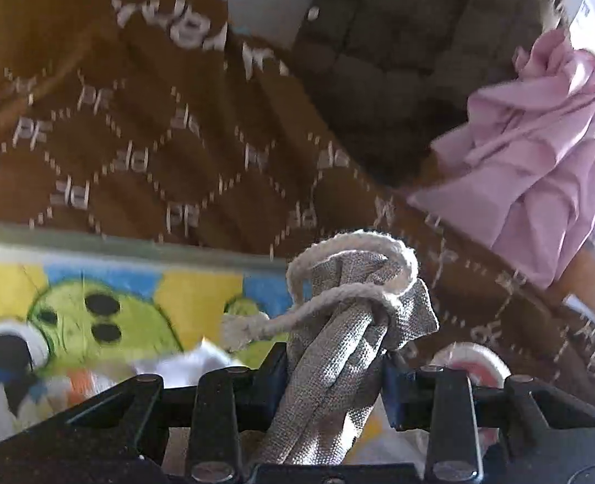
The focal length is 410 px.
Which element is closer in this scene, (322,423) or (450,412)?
(450,412)

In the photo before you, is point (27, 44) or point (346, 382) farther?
point (27, 44)

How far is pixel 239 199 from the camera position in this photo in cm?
37.6

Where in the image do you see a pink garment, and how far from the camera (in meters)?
(550, 150), 0.392 meters

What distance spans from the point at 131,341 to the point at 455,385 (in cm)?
21.3

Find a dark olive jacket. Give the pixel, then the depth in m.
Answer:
(412, 39), 0.594 m

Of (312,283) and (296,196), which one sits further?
(296,196)

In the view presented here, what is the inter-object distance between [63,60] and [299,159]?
25.5cm

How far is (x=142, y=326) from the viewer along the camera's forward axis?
0.845ft

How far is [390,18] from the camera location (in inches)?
23.57

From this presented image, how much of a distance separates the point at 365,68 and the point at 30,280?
568 millimetres

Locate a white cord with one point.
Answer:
(358, 292)

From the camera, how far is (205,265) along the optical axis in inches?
12.29

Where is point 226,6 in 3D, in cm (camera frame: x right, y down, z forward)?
(-9.8, -30.3, 46.6)

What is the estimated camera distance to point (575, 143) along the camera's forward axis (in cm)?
40.5

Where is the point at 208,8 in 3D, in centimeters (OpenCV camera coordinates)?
(-11.6, -29.0, 44.7)

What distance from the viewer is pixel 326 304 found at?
0.420ft

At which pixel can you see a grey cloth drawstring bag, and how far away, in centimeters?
(330, 370), 10.9 centimeters

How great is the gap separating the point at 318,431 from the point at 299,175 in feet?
1.066

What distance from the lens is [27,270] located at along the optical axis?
235 millimetres

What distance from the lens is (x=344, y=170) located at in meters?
0.391
